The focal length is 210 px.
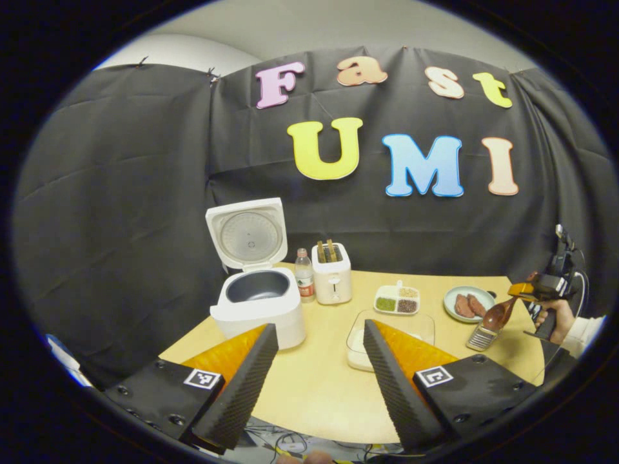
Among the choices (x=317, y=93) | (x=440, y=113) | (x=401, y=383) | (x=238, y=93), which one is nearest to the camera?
(x=401, y=383)

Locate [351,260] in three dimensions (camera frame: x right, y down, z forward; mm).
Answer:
(214, 162, 1022)

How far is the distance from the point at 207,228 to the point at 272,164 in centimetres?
55.8

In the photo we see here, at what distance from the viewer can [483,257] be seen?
29.62 inches

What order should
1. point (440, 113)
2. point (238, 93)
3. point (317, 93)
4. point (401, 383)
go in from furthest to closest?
point (238, 93) → point (317, 93) → point (440, 113) → point (401, 383)

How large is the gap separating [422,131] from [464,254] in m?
0.69

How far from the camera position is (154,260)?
0.77 meters

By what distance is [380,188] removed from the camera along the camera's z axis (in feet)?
2.85

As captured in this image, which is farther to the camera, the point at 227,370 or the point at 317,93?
the point at 317,93

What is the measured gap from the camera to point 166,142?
786 millimetres

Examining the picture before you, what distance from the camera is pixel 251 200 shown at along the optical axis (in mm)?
1080

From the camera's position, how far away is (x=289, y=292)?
0.55 meters

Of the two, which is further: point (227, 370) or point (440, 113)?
point (440, 113)

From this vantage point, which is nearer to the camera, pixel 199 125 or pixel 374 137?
pixel 374 137

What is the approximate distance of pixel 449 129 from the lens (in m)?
0.64

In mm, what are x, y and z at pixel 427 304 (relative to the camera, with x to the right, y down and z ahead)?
(430, 303, 623)

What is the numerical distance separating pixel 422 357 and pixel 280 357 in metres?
0.54

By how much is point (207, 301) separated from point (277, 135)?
3.691ft

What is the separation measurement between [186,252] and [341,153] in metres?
0.97

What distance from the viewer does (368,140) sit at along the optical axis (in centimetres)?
80.9

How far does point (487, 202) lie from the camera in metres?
0.67

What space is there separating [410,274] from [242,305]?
825 mm

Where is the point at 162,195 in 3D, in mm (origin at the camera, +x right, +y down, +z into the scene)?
(-735, -207, 818)
